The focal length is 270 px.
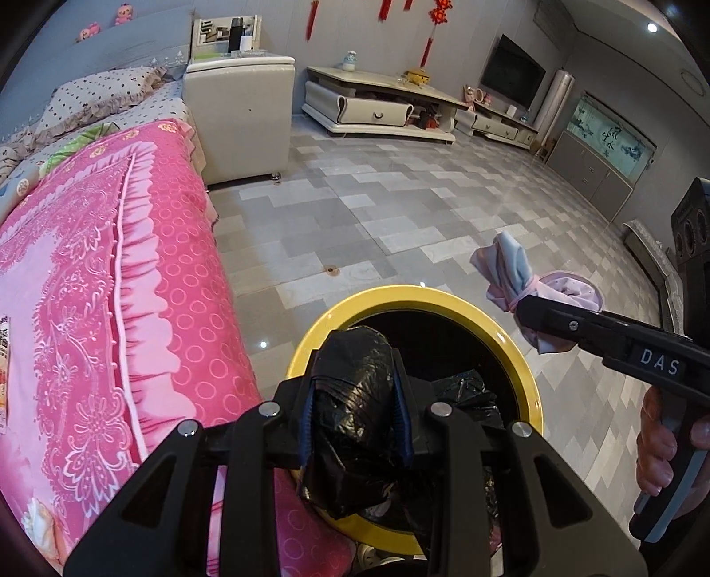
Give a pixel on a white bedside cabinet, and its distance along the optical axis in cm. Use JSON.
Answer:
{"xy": [240, 116], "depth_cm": 86.5}

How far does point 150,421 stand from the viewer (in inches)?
4.63

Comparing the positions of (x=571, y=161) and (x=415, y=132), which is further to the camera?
(x=571, y=161)

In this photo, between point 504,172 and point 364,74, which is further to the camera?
point 504,172

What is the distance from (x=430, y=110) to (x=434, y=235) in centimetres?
160.7

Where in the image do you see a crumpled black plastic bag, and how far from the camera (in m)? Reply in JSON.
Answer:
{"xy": [353, 400], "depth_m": 0.087}

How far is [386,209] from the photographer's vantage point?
1.231m

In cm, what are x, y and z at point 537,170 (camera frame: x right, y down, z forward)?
(245.1, -160.2, 284.7)

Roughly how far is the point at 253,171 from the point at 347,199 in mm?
465

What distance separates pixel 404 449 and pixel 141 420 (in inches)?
6.23

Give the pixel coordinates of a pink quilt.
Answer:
[111,266]

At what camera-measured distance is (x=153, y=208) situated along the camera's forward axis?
23.5cm

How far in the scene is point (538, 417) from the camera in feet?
0.732

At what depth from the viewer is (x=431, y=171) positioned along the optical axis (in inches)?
65.28

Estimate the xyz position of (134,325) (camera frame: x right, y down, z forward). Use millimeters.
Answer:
(-172, 29, 158)

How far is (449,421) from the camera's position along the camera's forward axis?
2.84 inches

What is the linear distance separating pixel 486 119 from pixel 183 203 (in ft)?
11.904

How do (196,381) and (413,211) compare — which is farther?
(413,211)

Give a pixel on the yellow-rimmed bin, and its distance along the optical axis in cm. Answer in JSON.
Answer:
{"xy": [444, 295], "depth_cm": 30.4}

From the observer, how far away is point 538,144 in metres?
3.417

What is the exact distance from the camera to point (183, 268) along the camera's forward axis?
8.40 inches
